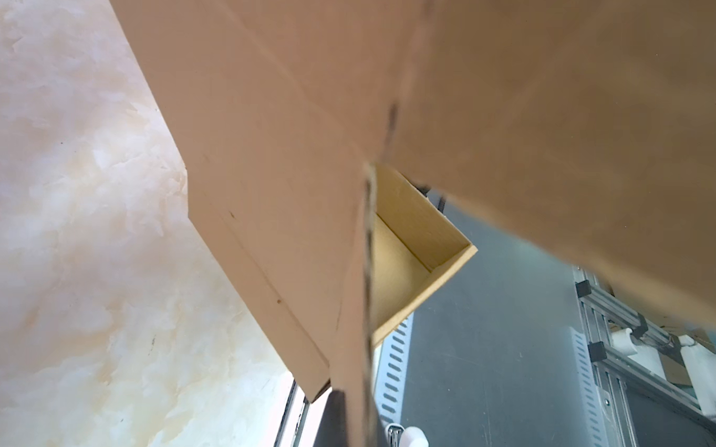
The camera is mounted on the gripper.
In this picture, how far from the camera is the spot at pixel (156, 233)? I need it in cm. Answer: Roughly 36.9 cm.
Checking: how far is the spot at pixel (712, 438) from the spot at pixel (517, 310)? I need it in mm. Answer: Approximately 505 mm.
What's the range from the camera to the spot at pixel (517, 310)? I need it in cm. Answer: The camera is 60.9 cm from the spot at pixel (517, 310).
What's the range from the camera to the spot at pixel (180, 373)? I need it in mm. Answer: That's 327 mm.
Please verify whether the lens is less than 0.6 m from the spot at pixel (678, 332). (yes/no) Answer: No.
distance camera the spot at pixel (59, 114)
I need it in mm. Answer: Looks like 370 mm.
